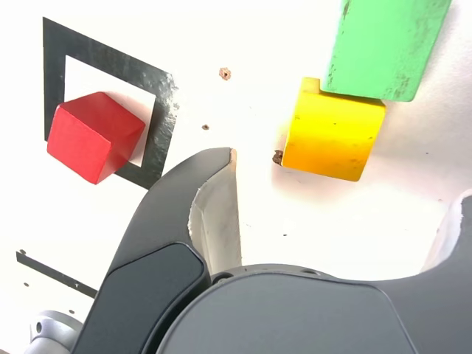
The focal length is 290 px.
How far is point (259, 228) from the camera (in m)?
0.23
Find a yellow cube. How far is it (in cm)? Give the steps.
Location: (331, 133)
Edge pixels: (291, 120), (374, 142)
Size in pixels = sqrt((374 - 291)**2 + (142 - 120)**2) = 86 px
True size ~ 4.0 cm
Distance from the camera = focal length * true size / size in pixels = 290 * 4.0 / 86 = 13.5 cm
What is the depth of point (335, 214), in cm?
20.3
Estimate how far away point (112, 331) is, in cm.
5.7
